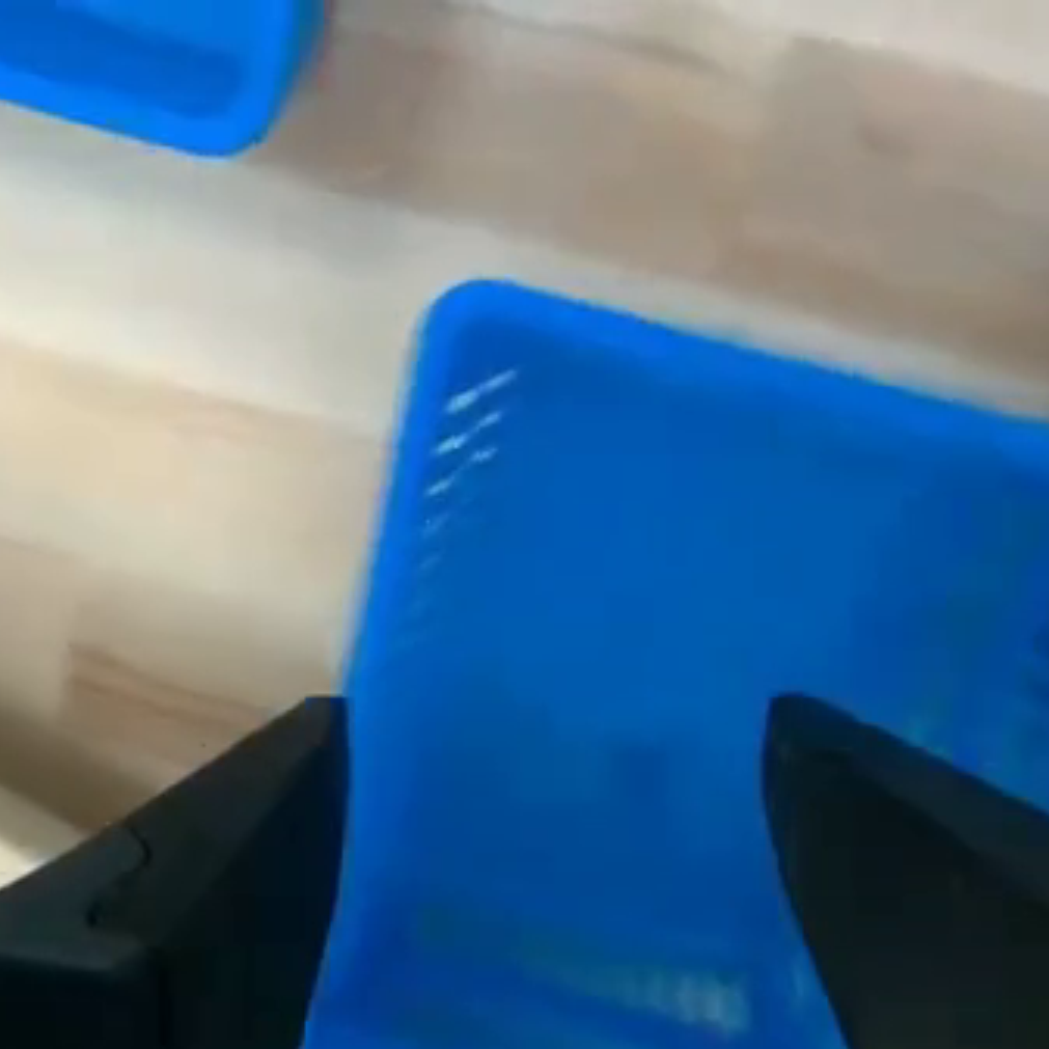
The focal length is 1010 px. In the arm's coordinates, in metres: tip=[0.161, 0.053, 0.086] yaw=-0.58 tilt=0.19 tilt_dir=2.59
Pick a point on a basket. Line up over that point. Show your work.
Basket: pixel (708, 527)
Spot straight below the gripper: (607, 485)
Offset right in the image ~ 0.020 m
Offset up in the image ~ -0.008 m
Image right, in the arm's axes = (cos(yaw), sin(yaw)) = (cos(-0.58), sin(-0.58)) = (0.836, -0.548)
Image up, in the arm's axes = (-sin(yaw), cos(yaw)) = (0.548, 0.836)
Move = offset right * image right + offset up * image up = 0.020 * (0.836, -0.548) + (-0.008) * (0.548, 0.836) = (0.012, -0.018) m
New position = tip + move = (0.161, 0.053) + (0.012, -0.018) = (0.173, 0.035) m
Distance to move = sqrt(0.012**2 + (-0.018)**2) = 0.022 m
Lined up before moving (within 0.02 m)? 0.022 >= 0.02, so no
